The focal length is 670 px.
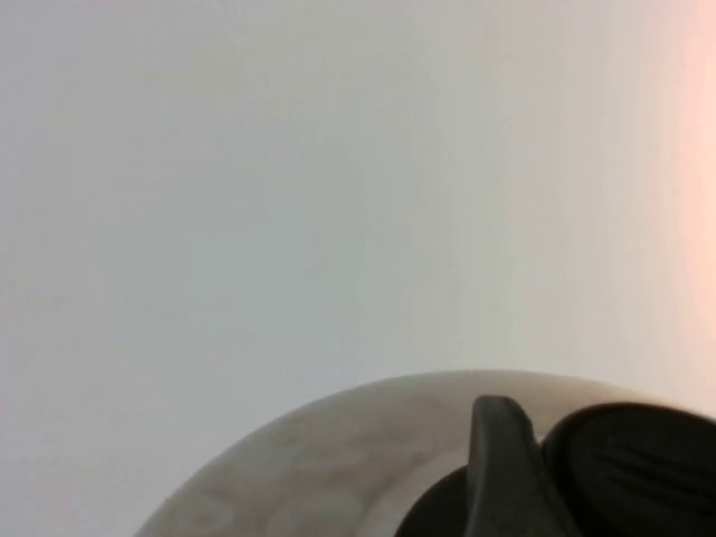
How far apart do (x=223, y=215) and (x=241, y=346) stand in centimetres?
7.7

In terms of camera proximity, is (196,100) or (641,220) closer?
(196,100)

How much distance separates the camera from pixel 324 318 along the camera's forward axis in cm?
40.5

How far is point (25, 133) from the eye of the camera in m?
0.346

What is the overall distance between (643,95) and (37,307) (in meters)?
0.401

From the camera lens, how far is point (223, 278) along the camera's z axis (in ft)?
1.275

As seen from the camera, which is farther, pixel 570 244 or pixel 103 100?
pixel 570 244

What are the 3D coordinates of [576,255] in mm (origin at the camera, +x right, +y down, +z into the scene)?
(151, -11, 469)

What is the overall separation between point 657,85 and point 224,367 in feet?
1.125

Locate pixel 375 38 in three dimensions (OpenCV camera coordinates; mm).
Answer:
(9, -139, 401)

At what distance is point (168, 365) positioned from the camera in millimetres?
385

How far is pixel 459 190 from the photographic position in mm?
423

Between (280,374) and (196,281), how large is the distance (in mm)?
74

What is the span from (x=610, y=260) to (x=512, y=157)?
11.6 cm

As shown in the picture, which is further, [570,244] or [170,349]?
[570,244]

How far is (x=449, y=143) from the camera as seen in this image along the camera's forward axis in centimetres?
41.6

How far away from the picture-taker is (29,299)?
0.355 m

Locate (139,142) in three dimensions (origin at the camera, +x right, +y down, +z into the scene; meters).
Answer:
(-0.121, -0.071, 0.371)

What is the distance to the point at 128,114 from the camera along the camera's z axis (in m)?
0.367

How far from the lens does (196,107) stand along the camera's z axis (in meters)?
0.378

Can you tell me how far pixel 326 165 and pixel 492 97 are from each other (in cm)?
11.9
